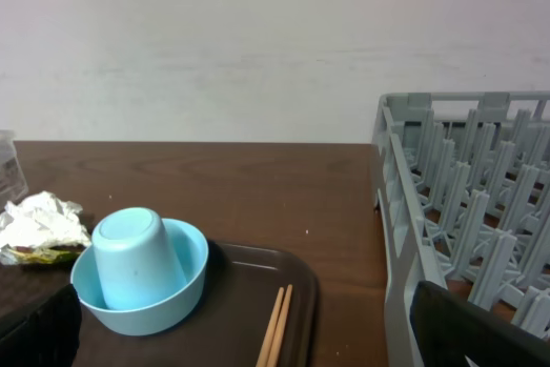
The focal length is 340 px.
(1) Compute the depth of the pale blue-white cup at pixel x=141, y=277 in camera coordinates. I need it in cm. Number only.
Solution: 26.7
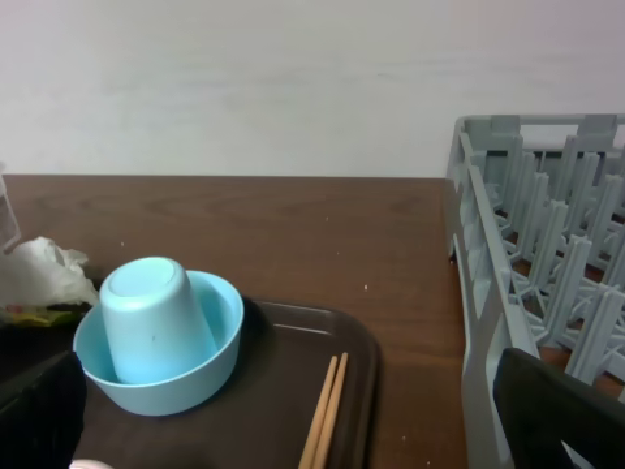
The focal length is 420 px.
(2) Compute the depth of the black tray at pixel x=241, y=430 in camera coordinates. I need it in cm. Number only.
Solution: 27.4
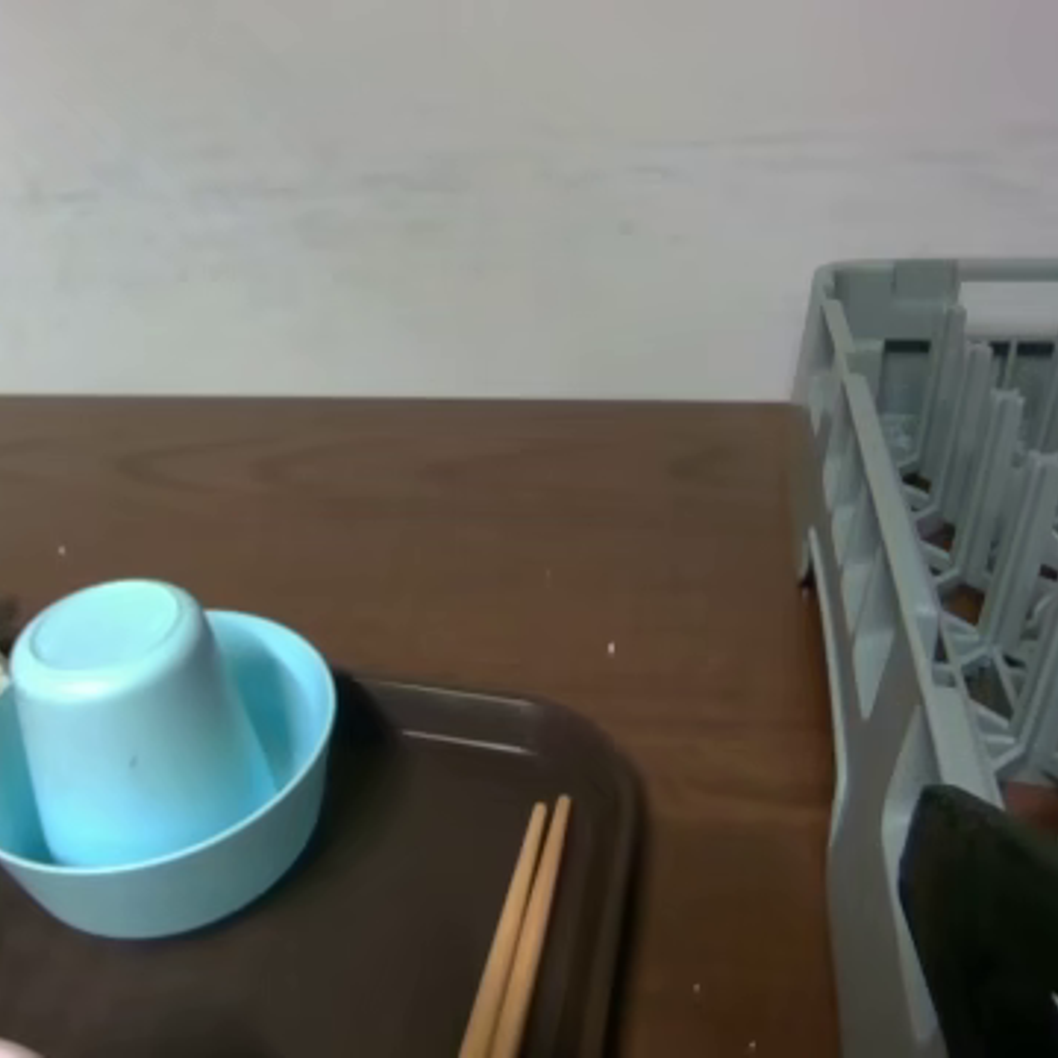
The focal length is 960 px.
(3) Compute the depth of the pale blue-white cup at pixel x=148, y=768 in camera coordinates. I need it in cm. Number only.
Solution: 26.7
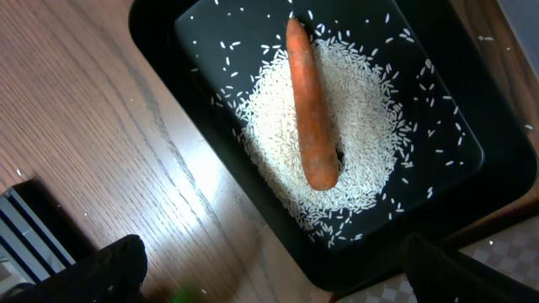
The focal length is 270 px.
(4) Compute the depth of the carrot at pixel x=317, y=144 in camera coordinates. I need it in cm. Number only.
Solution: 21.0
